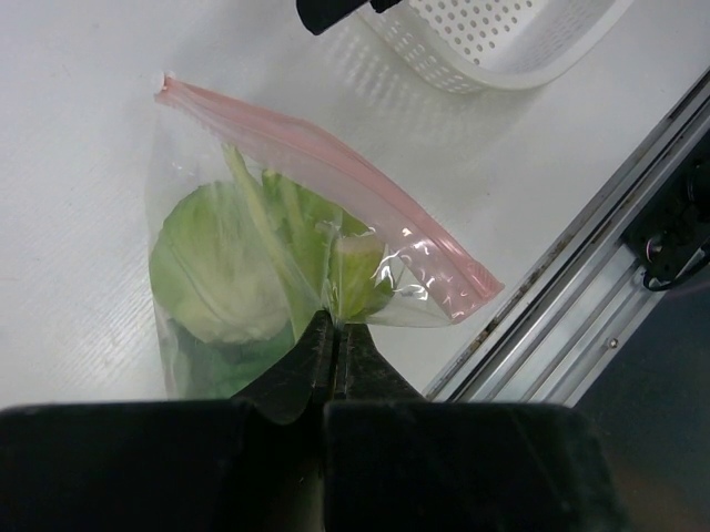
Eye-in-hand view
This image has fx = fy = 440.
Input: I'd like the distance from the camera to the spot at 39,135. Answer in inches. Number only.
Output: 11.9
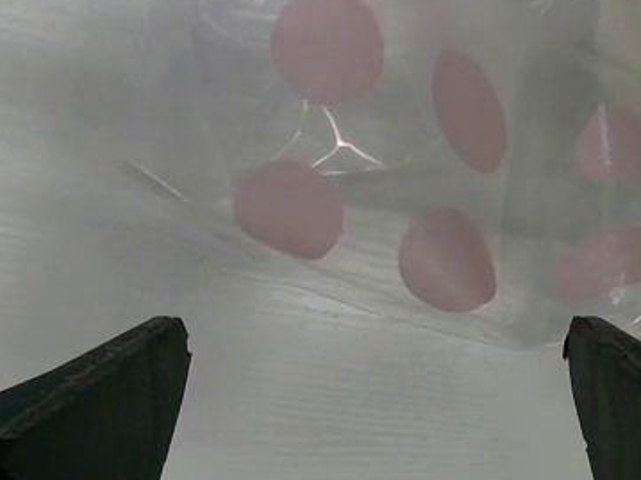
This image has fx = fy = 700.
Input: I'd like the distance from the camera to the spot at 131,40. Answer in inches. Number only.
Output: 8.0
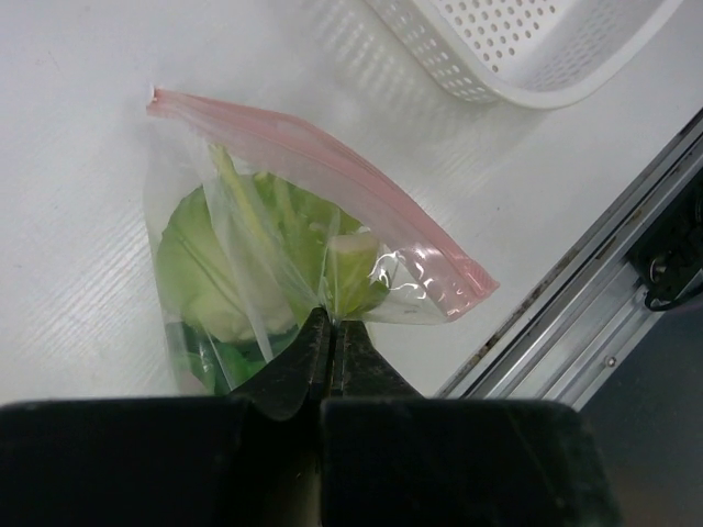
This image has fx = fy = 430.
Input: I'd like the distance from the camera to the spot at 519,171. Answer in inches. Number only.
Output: 14.5
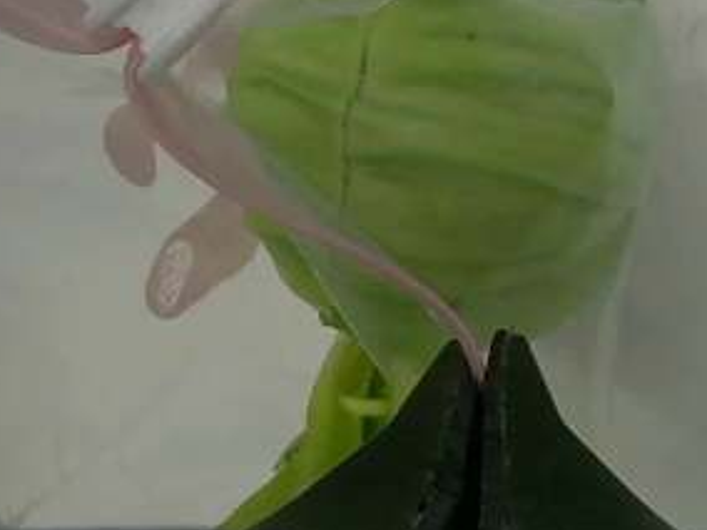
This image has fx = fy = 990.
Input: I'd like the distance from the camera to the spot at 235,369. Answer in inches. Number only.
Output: 18.2
